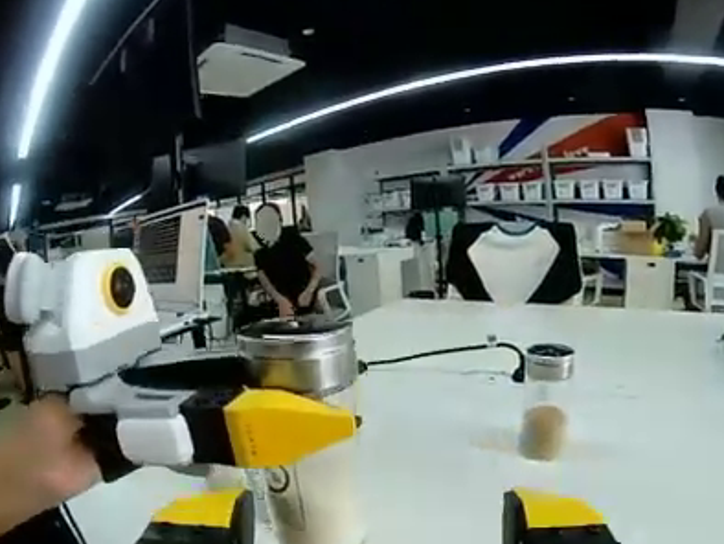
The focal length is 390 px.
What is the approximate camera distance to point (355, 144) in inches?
236.78

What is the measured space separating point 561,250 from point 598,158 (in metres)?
3.99

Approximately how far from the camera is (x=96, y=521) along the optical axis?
0.28 m

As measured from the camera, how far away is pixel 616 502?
0.852 feet

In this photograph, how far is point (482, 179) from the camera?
17.027 feet

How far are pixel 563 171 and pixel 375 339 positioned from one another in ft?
15.20

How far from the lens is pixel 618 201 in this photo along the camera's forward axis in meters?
3.94

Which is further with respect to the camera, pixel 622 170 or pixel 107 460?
pixel 622 170

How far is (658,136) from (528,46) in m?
2.10

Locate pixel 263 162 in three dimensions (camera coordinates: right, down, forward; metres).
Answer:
(-1.606, -1.820, 6.064)

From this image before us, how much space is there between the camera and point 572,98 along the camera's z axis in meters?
4.33

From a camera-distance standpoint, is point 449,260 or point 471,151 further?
point 471,151

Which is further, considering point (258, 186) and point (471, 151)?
point (258, 186)

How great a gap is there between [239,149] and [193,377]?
2073 millimetres

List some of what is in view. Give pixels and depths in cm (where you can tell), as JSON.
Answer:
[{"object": "dark cable", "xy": [436, 351]}, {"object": "white worktop", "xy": [677, 506], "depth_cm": 22.2}]

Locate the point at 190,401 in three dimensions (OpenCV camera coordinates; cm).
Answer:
(-6.9, 4.9, 13.7)

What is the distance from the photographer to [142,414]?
0.13 meters

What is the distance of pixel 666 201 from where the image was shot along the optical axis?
3583 millimetres
